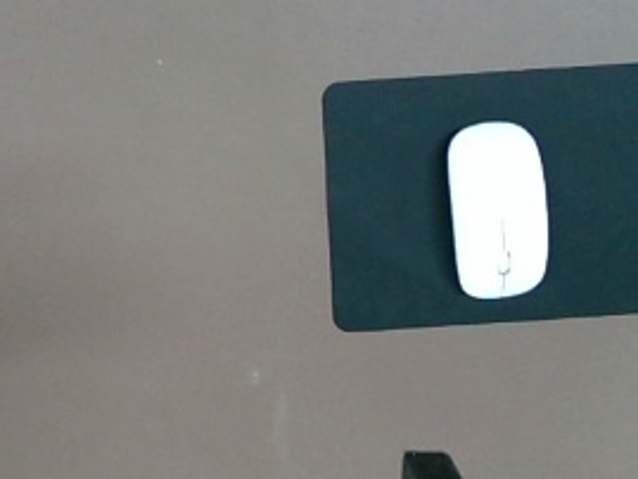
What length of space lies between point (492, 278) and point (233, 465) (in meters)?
0.209

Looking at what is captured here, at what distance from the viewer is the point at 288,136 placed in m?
0.577

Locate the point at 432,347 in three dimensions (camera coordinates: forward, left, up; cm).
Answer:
(62.6, -7.1, -6.8)

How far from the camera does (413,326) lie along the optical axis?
0.620 metres

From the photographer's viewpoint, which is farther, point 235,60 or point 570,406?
point 570,406

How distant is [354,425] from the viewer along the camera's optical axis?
2.076 ft

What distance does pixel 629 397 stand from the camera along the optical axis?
65.1 centimetres

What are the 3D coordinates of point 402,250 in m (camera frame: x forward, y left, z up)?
(0.606, -0.051, -0.005)

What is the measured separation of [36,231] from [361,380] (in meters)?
0.232

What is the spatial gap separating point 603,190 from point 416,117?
12.9cm

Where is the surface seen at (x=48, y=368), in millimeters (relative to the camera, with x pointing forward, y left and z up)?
(597, 177, -84)

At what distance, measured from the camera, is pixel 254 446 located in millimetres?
628

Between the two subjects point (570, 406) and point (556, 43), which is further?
point (570, 406)

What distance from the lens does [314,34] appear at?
56.3 cm

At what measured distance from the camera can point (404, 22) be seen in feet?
1.864

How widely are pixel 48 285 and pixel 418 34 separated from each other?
0.929ft

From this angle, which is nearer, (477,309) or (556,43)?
(556,43)

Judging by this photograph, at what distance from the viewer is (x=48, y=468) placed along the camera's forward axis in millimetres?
615

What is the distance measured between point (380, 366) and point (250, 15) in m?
0.243

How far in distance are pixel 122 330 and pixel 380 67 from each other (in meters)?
0.236

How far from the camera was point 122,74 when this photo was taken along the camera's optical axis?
0.554 metres
